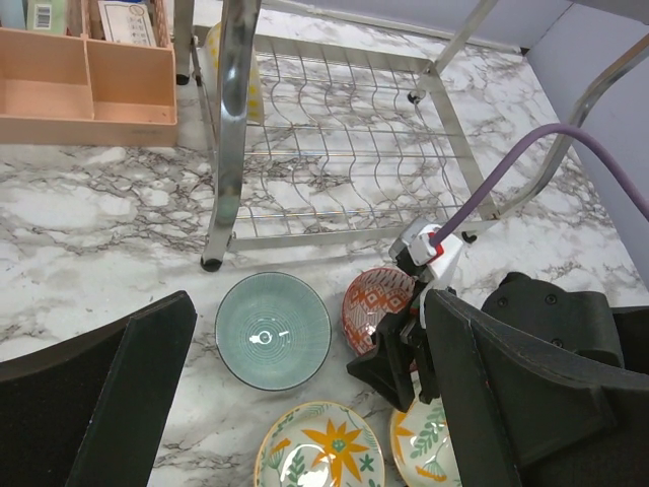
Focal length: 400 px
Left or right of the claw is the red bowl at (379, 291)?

Right

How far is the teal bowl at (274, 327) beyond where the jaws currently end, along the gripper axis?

Approximately 12.7 cm

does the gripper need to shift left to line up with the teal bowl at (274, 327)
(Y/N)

Y

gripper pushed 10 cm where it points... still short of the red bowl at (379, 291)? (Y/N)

Y

